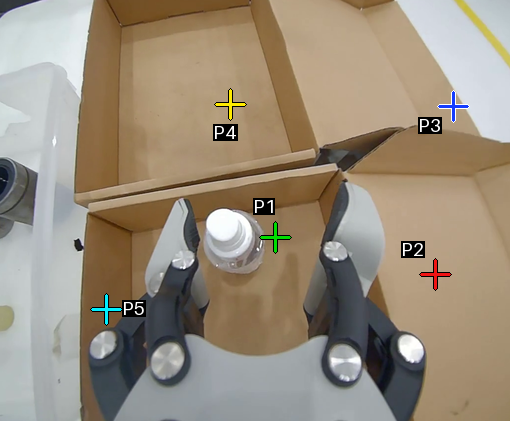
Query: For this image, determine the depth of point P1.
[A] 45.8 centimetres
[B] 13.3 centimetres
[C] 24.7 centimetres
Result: C
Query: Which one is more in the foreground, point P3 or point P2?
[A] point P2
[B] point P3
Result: A
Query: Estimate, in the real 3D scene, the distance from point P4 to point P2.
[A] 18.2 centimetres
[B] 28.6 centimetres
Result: B
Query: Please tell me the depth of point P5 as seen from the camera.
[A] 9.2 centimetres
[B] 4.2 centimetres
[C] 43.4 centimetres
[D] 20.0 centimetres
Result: D
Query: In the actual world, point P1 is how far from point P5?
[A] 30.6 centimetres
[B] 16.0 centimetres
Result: B
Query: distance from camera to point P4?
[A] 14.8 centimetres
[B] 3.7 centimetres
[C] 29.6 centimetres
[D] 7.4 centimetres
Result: C
